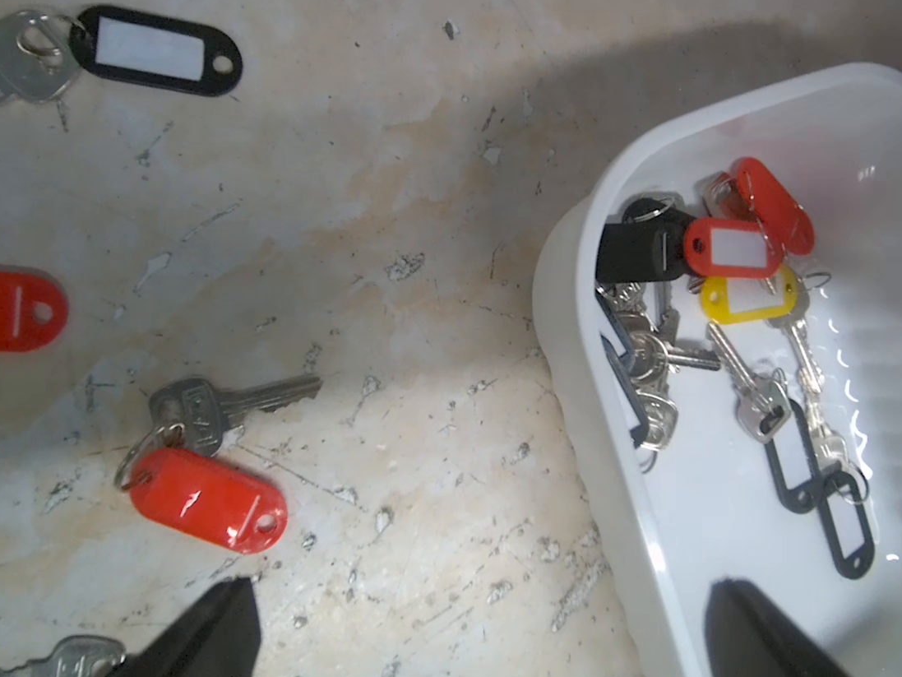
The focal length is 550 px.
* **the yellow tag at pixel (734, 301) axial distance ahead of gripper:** 14.3 centimeters
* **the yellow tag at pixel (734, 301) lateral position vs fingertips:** Right 9.8 centimeters
